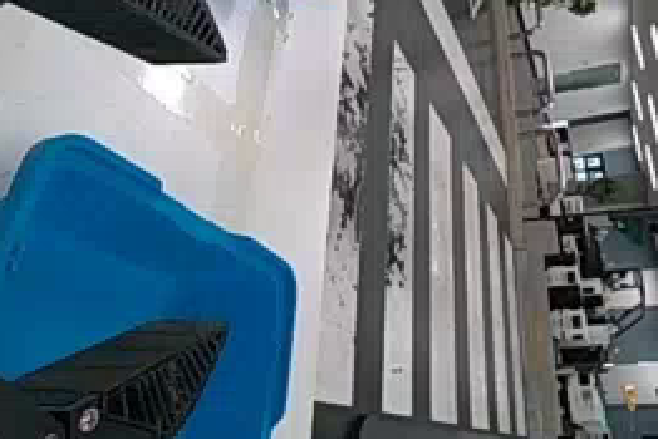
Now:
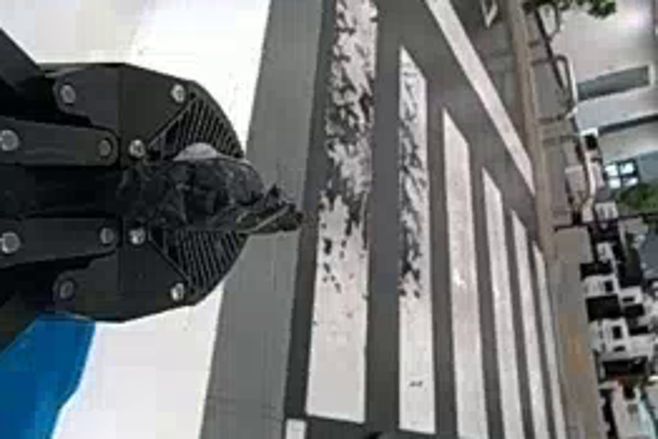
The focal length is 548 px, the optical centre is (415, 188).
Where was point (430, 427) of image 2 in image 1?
[407, 411]
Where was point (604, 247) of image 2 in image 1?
[568, 239]
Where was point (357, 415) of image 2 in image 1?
[347, 399]
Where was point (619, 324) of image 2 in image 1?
[578, 314]
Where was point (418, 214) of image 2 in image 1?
[404, 207]
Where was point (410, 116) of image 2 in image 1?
[400, 111]
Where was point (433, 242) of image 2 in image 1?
[416, 234]
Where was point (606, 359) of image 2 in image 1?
[564, 347]
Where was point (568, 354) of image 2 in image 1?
[530, 341]
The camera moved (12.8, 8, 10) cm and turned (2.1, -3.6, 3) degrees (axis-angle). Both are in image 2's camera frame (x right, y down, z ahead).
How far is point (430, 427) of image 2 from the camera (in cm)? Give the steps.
Match in image 1: (407, 411)
Lens distortion: small
With the camera's turn undone = (407, 411) rotated by (-2.1, 3.6, -3) degrees = (454, 434)
Shift in x = 454 − 430 = 24 px
Pixels from centre = 454 − 415 = 39 px
Depth = (focal length × move right − pixels from centre × move ahead) / shift = (548 × 12.8 − 39 × 10) / 24 = (7014.4 − 390) / 24 = 6624.4 / 24 = 276.0 cm
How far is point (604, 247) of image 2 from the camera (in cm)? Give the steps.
Match in image 1: (568, 239)
Lens distortion: small
With the camera's turn undone = (568, 239) rotated by (-2.1, 3.6, -3) degrees = (610, 251)
Shift in x = 610 − 604 = 6 px, too small to triangulate
Depth by eye ≈ 929.5 cm
